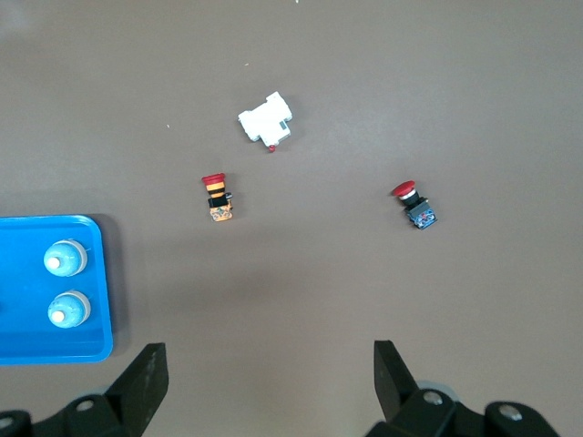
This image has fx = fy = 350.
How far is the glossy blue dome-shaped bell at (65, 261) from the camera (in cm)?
58.3
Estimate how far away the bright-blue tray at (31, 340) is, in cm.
62.9
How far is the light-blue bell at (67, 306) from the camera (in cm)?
60.0
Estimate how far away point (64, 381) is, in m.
0.656
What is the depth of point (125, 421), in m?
0.112
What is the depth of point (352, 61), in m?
0.572
